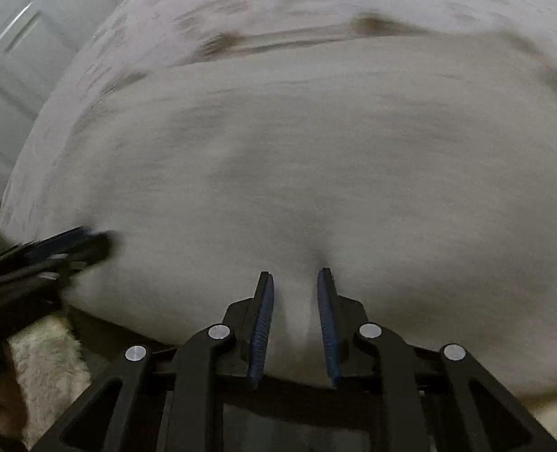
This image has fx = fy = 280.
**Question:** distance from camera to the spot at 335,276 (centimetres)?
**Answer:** 12.2 cm

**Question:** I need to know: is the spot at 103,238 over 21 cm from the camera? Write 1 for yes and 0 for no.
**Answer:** 0

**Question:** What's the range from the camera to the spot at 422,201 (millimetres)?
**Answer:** 118 mm

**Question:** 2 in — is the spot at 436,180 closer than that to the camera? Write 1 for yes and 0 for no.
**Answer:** 0

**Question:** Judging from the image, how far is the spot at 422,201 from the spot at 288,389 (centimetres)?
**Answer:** 12.5 cm

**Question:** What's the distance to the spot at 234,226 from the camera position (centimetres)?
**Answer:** 14.6 cm

